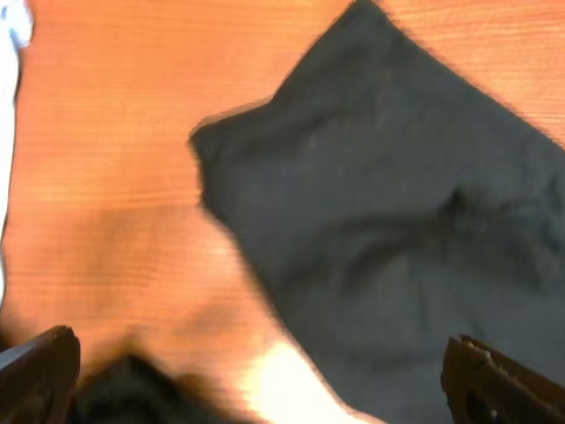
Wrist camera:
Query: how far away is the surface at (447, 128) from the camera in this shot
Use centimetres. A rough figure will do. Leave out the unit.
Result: 28
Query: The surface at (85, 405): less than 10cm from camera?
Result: No.
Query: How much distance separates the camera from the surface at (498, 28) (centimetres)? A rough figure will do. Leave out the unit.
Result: 29
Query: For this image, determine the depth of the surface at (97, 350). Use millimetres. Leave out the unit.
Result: 238
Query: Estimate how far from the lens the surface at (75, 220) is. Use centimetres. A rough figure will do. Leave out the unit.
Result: 24
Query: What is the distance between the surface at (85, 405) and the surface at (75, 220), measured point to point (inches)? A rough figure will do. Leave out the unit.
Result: 4
